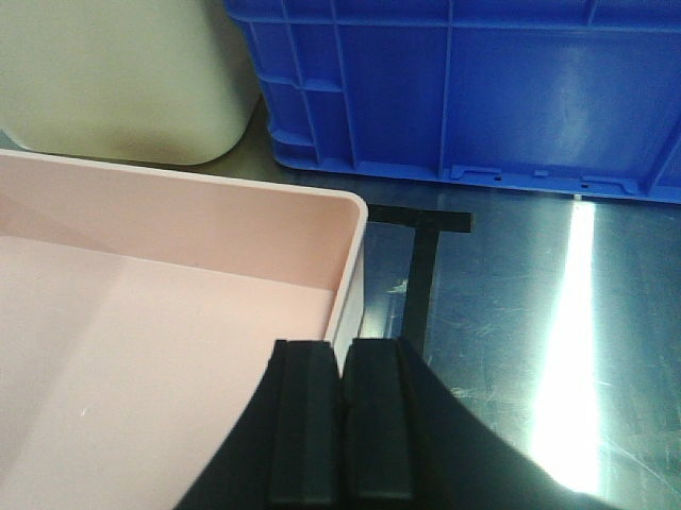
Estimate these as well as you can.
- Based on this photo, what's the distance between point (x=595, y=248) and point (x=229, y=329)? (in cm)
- 25 cm
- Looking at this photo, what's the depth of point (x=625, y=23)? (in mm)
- 269 mm
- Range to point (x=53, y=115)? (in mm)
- 401 mm
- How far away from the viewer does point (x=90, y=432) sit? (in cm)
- 31 cm
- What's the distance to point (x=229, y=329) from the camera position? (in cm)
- 34 cm
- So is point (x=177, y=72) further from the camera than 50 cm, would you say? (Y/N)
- N
